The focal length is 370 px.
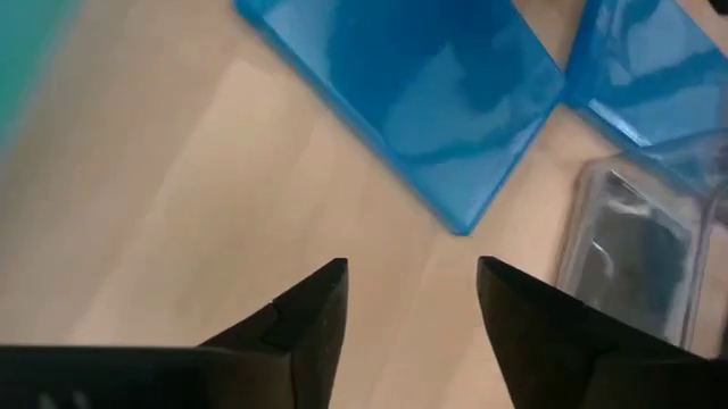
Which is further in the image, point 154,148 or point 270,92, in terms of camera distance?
point 270,92

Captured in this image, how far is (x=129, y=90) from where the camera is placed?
0.162 metres

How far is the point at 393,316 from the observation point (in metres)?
0.213

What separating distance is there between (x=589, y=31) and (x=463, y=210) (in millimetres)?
183

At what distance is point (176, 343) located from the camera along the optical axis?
167 mm

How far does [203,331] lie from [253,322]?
0.126 meters

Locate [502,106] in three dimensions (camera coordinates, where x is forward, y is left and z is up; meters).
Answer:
(0.244, -0.089, 0.068)

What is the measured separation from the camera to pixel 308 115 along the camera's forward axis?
0.196 m

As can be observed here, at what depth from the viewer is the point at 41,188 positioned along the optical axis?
149mm

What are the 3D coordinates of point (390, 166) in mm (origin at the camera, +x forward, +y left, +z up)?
(214, -14, 24)

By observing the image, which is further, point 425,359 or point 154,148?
point 425,359

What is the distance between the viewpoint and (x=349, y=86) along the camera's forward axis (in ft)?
0.657

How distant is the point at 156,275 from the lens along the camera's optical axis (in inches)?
6.49

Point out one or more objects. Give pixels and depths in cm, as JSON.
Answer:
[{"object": "tilted blue case", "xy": [421, 103], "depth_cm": 21.8}]

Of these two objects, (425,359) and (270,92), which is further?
(425,359)

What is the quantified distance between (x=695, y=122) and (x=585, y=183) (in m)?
0.151

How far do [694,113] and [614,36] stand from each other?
11.7cm

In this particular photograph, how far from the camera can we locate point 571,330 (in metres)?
0.062
